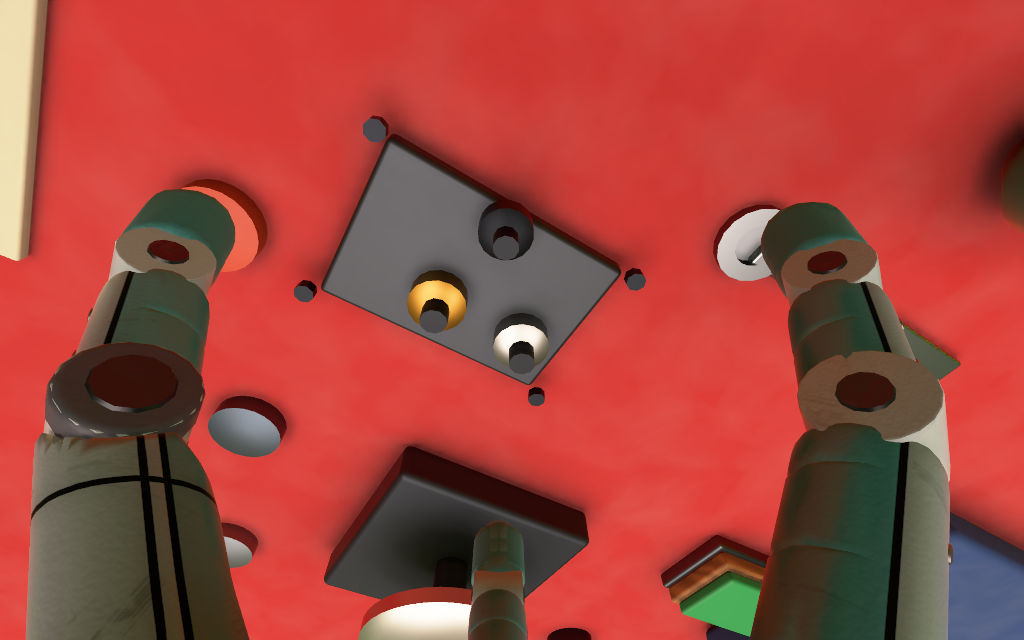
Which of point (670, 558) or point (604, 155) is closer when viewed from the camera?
point (604, 155)

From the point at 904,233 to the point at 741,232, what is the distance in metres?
0.088

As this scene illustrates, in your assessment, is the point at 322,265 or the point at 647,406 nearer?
the point at 322,265

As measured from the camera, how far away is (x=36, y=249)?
25.2 centimetres

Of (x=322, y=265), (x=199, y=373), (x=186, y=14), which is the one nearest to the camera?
(x=199, y=373)

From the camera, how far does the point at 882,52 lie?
207mm

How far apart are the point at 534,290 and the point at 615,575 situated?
0.302m

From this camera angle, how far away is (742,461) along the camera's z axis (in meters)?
0.347

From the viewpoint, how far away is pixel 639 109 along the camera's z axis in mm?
218

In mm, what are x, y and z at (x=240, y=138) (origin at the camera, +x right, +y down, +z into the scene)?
(-123, -83, 223)

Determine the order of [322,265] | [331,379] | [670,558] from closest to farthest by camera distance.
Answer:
[322,265]
[331,379]
[670,558]

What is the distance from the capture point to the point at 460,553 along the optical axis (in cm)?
35.7

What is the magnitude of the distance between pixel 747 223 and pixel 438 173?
152 millimetres

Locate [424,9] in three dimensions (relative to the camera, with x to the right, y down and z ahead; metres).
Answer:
(-0.035, -0.124, 0.197)

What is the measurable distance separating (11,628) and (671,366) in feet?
2.143

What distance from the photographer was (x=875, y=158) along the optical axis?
23.1cm

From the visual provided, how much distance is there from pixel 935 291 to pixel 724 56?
18.5cm

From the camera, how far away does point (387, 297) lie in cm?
25.6

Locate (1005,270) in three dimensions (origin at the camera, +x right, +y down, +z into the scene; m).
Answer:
(0.266, -0.027, 0.264)

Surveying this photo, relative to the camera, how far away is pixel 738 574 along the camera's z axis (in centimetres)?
37.8

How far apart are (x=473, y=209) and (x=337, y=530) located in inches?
11.54

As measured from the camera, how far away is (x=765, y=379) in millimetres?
305

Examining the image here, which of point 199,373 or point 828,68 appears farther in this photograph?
point 828,68
